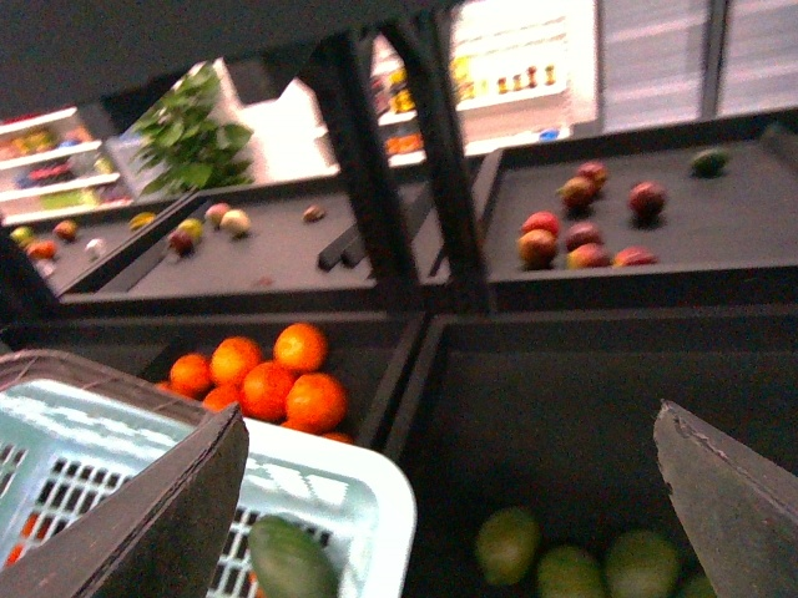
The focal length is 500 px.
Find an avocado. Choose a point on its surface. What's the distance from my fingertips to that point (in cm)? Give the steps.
Where the fingertips would meet: at (438, 416), depth: about 10.0 cm
Avocado: at (288, 560), depth: about 34.0 cm
Forward = object depth - fingertip depth = 34.0 - 10.0 = 24.0 cm
Right of the fingertips: about -8.4 cm
Down from the fingertips: about 15.4 cm
Total distance = sqrt(forward^2 + right^2 + down^2) = sqrt(24.0^2 + (-8.4)^2 + 15.4^2) = 29.7 cm
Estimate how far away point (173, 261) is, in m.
1.590
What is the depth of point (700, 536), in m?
0.088
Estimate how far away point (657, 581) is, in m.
0.470
